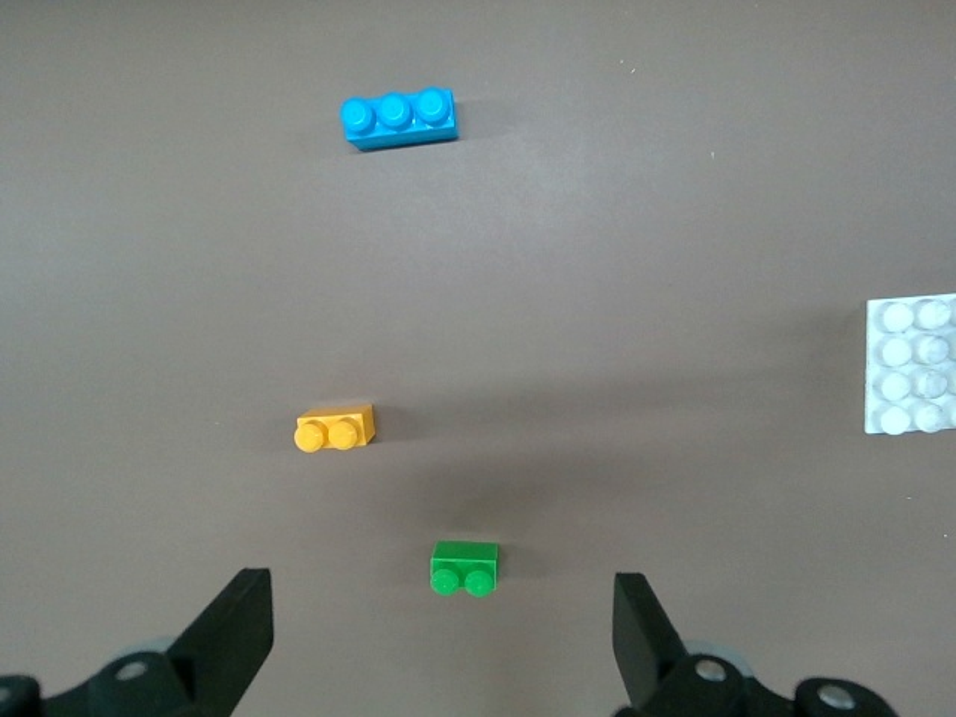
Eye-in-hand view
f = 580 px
is the robot's hand on the left or right of the blue brick at [393, 120] in this shot?
A. left
B. right
=> B
If the yellow block at [347, 426] moves right, does it get farther from the gripper?
A. No
B. Yes
=> A
What camera-frame translation would place the green brick at [466, 566] exactly where the blue brick at [393, 120] is (left/right, up/down, forward/back)?
A. right 5.9 centimeters / down 39.4 centimeters / back 6.9 centimeters
B. left 5.9 centimeters / down 39.4 centimeters / back 6.9 centimeters
C. right 5.9 centimeters / up 39.4 centimeters / back 6.9 centimeters
D. left 5.9 centimeters / up 39.4 centimeters / back 6.9 centimeters
=> D
